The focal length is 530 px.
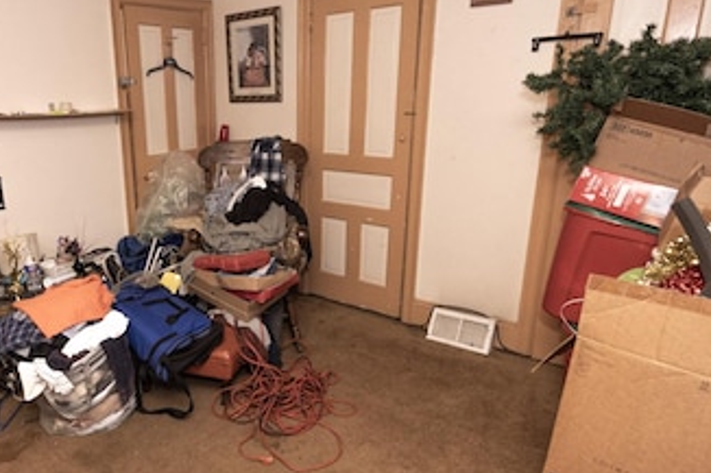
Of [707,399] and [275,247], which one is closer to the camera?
[707,399]

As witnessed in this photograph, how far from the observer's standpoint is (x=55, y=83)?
2.76m

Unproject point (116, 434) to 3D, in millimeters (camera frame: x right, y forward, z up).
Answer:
(-1045, 2083, -866)

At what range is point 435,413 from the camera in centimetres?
253

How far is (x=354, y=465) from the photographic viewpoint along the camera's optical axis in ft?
6.92

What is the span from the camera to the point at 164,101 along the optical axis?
3.43 metres

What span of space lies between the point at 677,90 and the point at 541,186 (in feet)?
2.20

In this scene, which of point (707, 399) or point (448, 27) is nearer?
point (707, 399)

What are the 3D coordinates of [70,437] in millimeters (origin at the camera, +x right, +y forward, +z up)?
(-1236, 2030, -874)

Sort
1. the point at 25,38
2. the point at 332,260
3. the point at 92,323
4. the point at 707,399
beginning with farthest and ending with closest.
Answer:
the point at 332,260 > the point at 25,38 > the point at 92,323 > the point at 707,399

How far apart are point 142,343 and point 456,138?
1.97 meters

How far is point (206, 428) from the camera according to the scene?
220cm

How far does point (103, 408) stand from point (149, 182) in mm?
1707

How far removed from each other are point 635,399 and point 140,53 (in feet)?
10.3

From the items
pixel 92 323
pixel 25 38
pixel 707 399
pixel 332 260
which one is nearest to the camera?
pixel 707 399

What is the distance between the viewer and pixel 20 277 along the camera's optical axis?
2506mm

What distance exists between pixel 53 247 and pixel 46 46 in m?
1.18

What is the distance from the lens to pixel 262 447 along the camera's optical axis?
2.13 m

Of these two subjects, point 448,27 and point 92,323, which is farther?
point 448,27

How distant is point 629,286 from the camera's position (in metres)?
1.39

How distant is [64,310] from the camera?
2107mm

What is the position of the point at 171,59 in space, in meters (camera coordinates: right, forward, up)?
(-1.28, 3.41, 1.21)

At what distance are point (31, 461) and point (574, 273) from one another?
2398 mm
